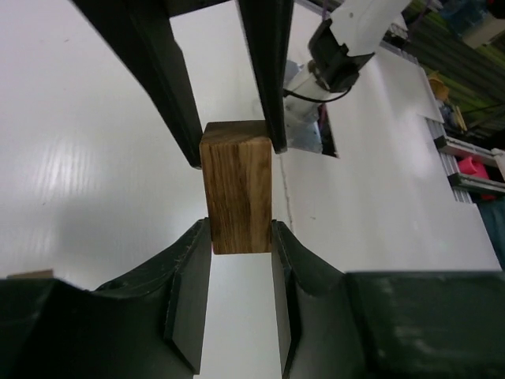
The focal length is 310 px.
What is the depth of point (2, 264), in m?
0.275
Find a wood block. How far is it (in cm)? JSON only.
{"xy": [235, 148], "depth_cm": 13.3}
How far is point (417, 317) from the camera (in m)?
0.031
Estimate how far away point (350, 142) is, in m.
0.609
